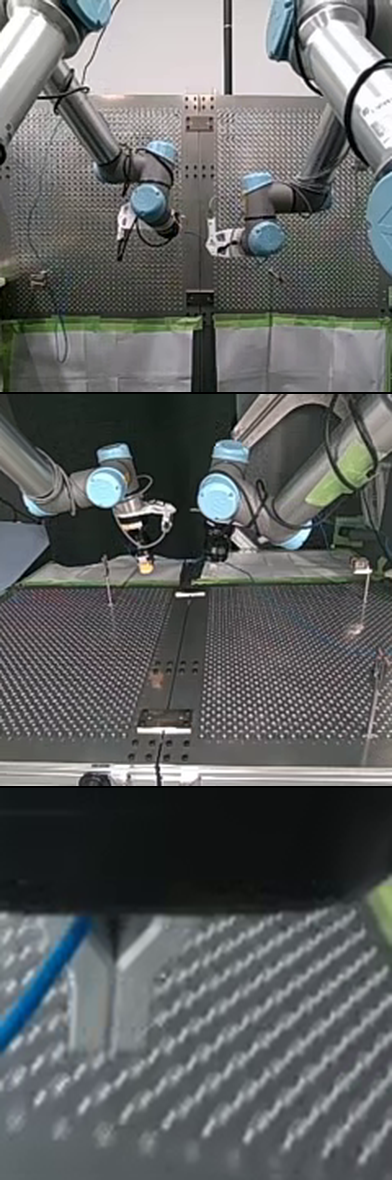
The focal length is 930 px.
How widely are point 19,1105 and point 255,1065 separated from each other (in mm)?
138

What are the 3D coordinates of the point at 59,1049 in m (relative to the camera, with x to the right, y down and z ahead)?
(-0.061, 0.030, 0.417)

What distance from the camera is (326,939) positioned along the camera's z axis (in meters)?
0.611

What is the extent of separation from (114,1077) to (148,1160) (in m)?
0.047

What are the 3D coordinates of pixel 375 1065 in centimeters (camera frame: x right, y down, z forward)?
(9.3, 4.3, 51.7)

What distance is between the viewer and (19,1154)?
35.7cm

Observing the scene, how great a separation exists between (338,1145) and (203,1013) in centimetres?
9.3

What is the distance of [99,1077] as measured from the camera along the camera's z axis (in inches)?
16.29

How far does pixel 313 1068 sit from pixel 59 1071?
0.479ft

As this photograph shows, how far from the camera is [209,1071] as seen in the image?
1.483 ft

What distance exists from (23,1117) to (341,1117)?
0.551 feet

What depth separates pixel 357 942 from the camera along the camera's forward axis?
62.3 cm

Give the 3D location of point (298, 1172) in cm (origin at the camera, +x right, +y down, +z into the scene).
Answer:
(4.4, 8.3, 42.3)

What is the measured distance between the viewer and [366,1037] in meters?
0.535

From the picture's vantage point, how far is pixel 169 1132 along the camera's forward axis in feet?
1.333

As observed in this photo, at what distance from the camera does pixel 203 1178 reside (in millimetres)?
393

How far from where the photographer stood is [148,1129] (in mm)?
401

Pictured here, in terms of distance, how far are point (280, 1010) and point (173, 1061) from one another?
0.097m
